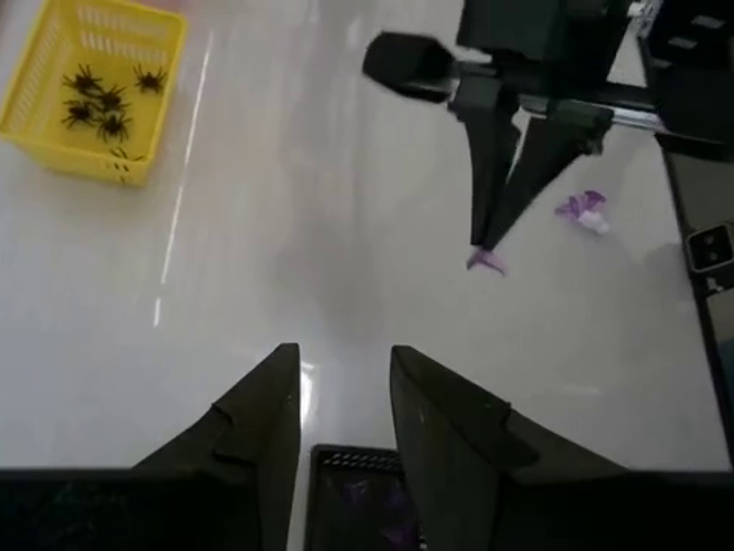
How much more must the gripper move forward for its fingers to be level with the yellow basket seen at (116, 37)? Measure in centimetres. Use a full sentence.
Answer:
The fingertips would draw level with the yellow basket seen at (116, 37) after a forward move of 38.8 cm.
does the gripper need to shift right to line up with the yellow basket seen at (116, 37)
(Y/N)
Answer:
N
